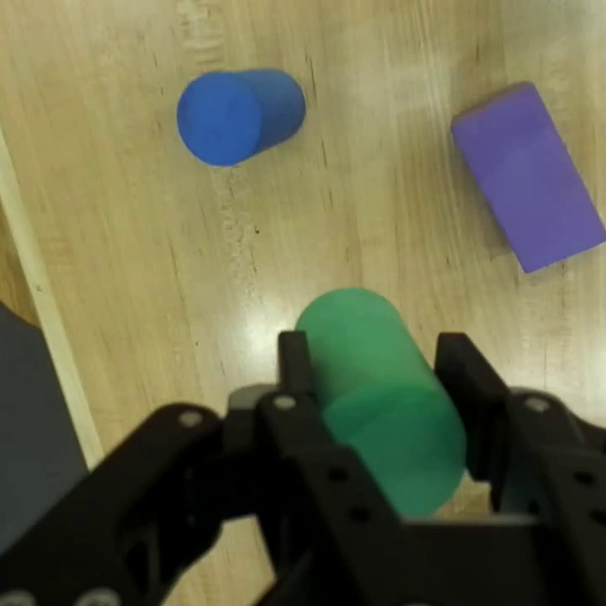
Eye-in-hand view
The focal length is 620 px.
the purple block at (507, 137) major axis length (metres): 0.08
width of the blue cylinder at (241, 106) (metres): 0.04
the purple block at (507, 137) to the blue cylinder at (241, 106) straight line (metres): 0.11
